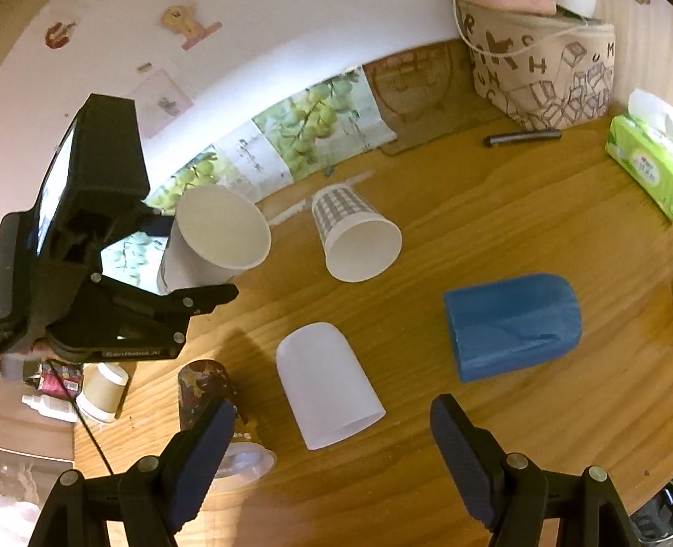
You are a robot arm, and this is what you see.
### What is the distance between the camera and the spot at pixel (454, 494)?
It's 18 cm away.

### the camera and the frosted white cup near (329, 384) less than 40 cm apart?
Yes.

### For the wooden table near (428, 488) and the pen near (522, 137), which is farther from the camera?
The farther one is the pen.

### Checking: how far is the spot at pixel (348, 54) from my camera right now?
32 cm, roughly.

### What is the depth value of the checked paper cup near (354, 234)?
26 cm or so.

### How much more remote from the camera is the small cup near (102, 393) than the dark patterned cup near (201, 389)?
About 8 cm.

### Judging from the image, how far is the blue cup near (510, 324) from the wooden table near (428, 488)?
14 cm

